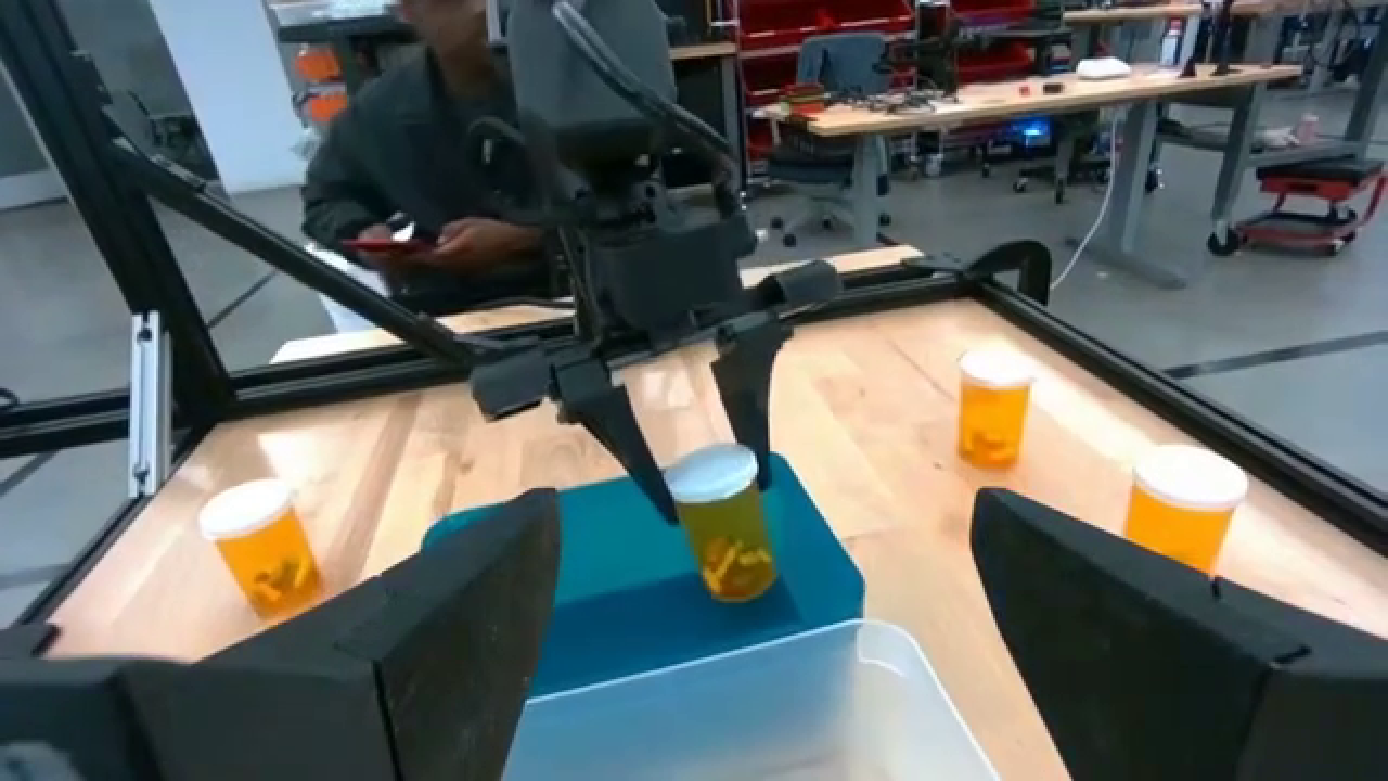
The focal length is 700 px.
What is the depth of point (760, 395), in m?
0.34
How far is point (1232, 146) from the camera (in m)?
2.81
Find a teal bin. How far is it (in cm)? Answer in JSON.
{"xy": [649, 591], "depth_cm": 38.3}
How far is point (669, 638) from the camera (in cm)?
35.3
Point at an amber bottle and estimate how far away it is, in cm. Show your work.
Location: (727, 521)
Edges: (703, 447), (753, 597)
Size in pixels = √((753 − 703)² + (597 − 447)²) = 158 px
Real size ≈ 7.8 cm
Distance = focal length × real size ÷ size in pixels = 700 × 7.8 ÷ 158 = 34.6 cm
